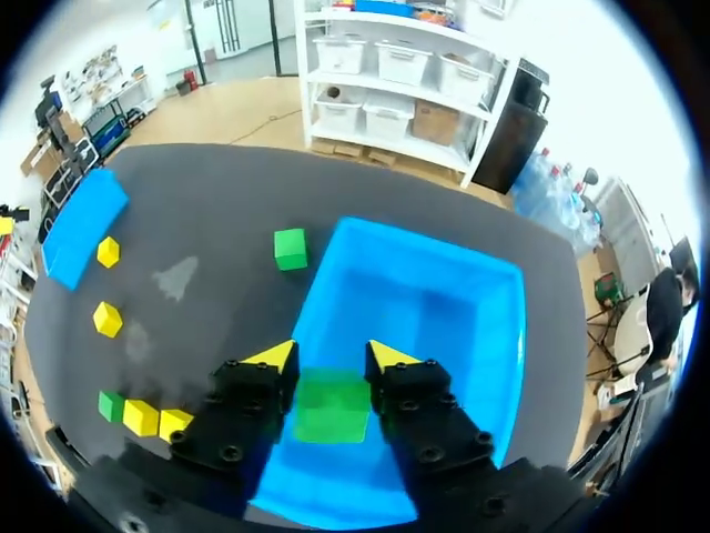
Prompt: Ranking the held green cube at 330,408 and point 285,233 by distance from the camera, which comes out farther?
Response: Point 285,233 is further.

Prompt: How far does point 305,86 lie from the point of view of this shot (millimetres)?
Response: Its depth is about 1107 millimetres.

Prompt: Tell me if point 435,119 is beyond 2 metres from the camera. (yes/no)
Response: No.

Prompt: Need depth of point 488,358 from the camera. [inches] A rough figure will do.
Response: 7 inches, roughly.

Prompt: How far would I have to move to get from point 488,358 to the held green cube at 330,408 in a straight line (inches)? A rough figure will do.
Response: I get 6 inches.

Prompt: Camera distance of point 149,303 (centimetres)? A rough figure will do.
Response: Roughly 22 centimetres from the viewpoint.

